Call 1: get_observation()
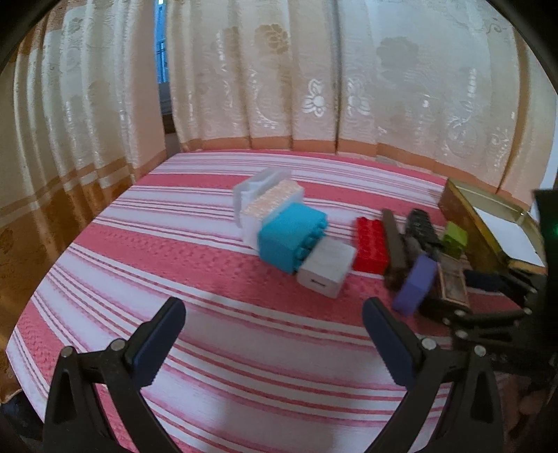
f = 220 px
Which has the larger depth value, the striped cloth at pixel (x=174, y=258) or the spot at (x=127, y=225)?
spot at (x=127, y=225)
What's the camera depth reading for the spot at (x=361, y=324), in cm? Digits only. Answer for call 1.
14.7
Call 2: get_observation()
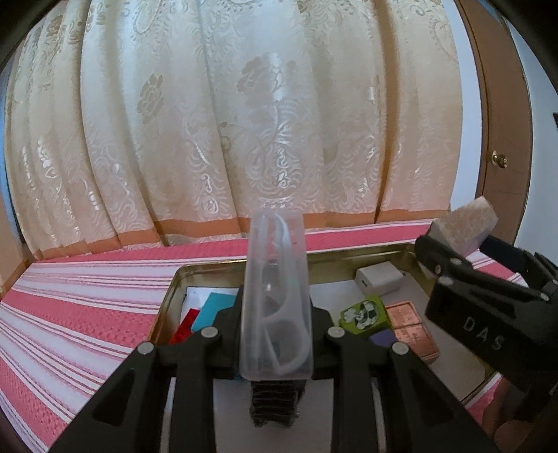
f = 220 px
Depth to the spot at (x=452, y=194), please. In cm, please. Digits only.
40.0
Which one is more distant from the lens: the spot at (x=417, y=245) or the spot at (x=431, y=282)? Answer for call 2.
spot at (x=431, y=282)
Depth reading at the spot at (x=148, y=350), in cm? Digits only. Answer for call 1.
6.4
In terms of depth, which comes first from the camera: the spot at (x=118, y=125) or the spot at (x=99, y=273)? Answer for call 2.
spot at (x=118, y=125)
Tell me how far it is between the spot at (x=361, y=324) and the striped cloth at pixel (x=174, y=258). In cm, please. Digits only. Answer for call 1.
18.7
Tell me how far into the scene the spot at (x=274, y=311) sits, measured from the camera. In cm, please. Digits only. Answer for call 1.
16.0
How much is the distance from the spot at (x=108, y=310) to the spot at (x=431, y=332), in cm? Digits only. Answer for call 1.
29.5
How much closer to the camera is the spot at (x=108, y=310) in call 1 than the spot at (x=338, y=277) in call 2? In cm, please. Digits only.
9.5
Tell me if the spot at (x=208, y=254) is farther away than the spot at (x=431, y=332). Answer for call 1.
Yes
